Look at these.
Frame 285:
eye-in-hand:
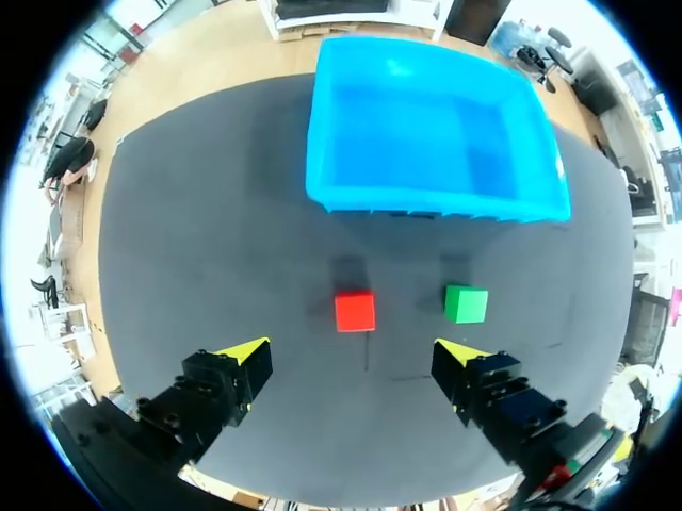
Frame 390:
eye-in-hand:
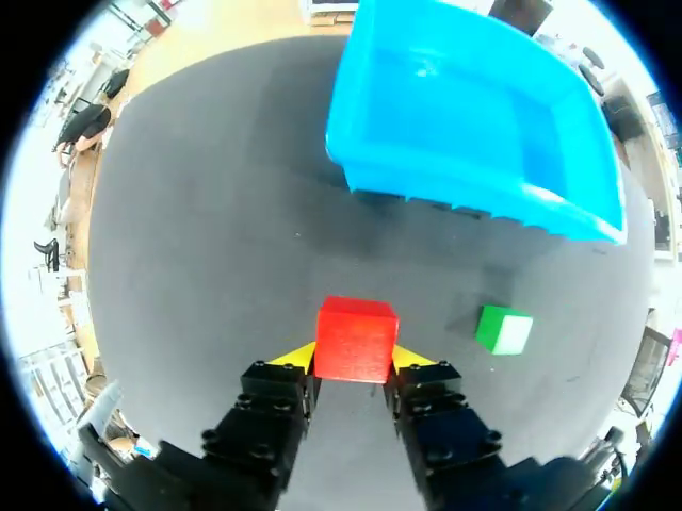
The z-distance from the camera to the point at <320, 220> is 148 mm.
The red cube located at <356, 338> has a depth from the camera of 83 mm.
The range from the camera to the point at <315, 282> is 150 mm.
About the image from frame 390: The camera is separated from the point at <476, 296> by 145 mm.
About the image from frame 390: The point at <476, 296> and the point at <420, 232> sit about 64 mm from each other.
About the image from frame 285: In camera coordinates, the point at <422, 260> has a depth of 197 mm.
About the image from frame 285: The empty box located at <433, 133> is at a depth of 192 mm.
